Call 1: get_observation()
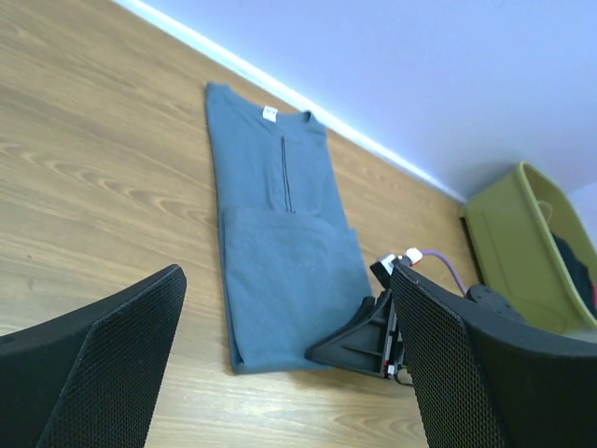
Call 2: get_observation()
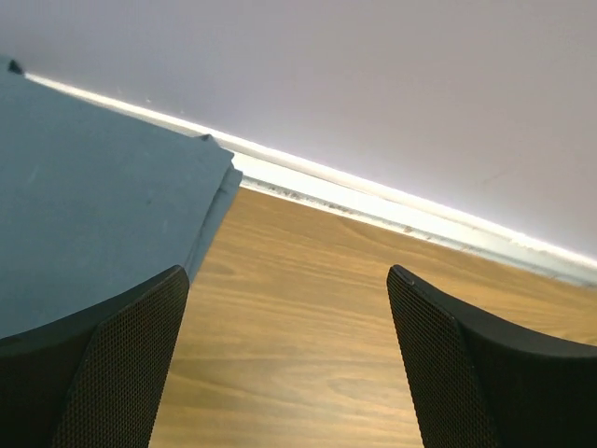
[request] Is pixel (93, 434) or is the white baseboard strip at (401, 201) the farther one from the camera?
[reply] The white baseboard strip at (401, 201)
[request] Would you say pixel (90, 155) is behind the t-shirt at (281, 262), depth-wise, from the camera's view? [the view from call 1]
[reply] Nope
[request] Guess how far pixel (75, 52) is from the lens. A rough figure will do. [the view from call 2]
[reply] 25 cm
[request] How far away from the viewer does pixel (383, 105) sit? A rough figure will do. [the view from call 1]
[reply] 72 cm
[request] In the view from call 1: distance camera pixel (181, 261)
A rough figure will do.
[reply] 42 cm
